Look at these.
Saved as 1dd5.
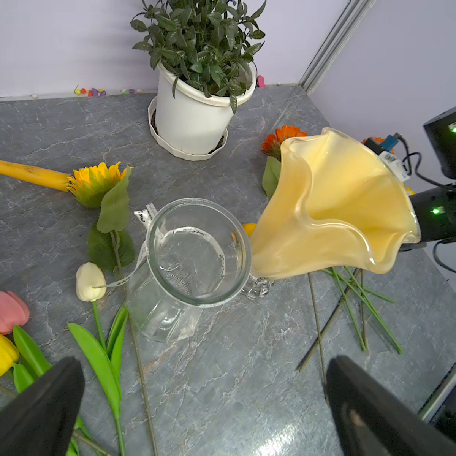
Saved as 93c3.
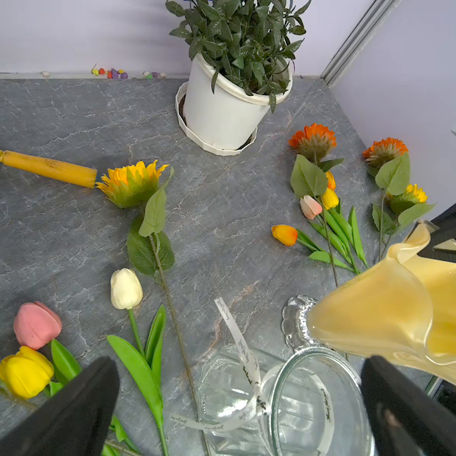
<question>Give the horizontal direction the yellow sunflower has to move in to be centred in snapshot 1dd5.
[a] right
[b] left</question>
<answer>a</answer>
